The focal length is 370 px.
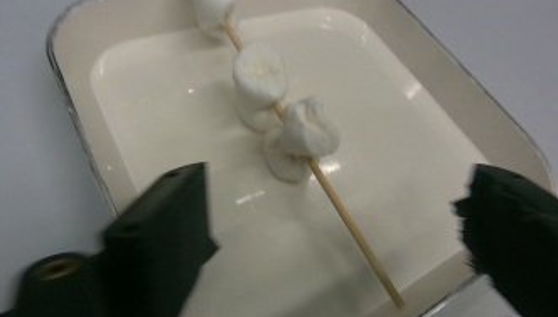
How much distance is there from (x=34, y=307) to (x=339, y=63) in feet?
0.49

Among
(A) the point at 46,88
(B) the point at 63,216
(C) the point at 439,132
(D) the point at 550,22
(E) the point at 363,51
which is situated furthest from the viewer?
(D) the point at 550,22

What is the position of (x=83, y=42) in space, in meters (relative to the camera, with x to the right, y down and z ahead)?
(-0.070, -0.042, 0.138)

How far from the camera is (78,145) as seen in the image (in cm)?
12.8

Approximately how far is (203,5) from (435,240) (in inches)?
4.88

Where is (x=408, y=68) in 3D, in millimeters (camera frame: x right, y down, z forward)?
(63, -44, 175)

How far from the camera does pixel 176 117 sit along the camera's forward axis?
0.14 metres

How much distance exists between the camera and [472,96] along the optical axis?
15.4 cm

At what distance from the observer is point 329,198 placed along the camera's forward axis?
0.12m

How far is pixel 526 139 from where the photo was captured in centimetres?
14.1

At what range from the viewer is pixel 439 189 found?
0.14 m

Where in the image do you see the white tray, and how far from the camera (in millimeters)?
(80, 80), 133 millimeters

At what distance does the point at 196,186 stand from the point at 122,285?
2.7 cm

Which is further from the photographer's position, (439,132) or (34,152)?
(439,132)

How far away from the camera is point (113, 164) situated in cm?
11.9

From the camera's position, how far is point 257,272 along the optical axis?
112mm

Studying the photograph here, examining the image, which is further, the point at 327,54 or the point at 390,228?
the point at 327,54
